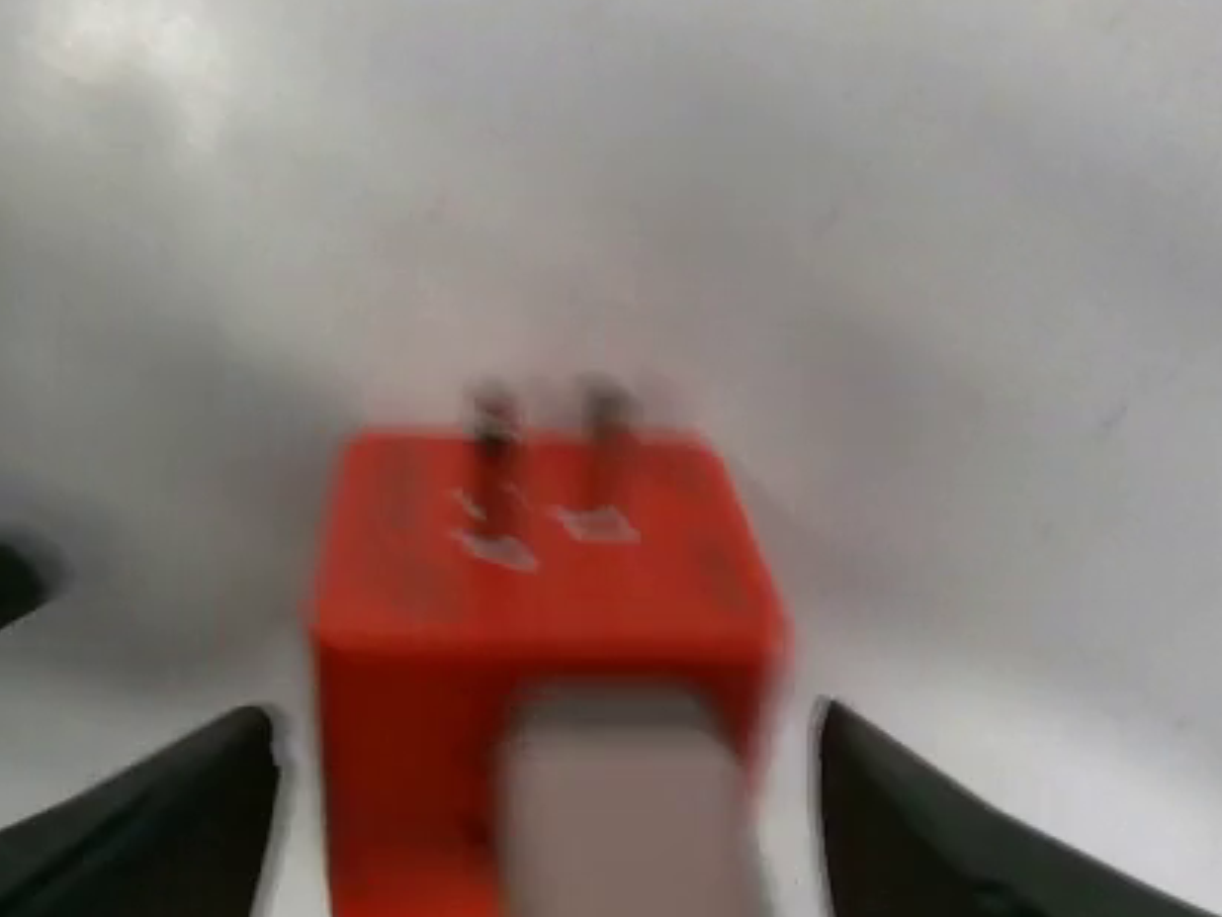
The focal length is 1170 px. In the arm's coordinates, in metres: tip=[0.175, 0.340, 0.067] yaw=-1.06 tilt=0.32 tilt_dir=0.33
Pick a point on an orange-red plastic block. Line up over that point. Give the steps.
Orange-red plastic block: at (428, 630)
Spot straight below the gripper: (540, 738)
Gap right in the picture: about -0.013 m
Gap up in the picture: about 0.019 m
Picture right, in the arm's axes = (cos(yaw), sin(yaw)) = (cos(-1.06), sin(-1.06)) = (0.489, -0.872)
Picture up, in the arm's axes = (-sin(yaw), cos(yaw)) = (0.872, 0.489)
Move = gap right * picture right + gap up * picture up = -0.013 * (0.489, -0.872) + 0.019 * (0.872, 0.489) = (0.010, 0.021) m
New position = tip + move = (0.175, 0.340) + (0.010, 0.021) = (0.185, 0.361) m
Distance to move = sqrt(0.010^2 + 0.021^2) = 0.023 m
Lined up before moving (within 0.02 m)? 0.023 >= 0.02, so no
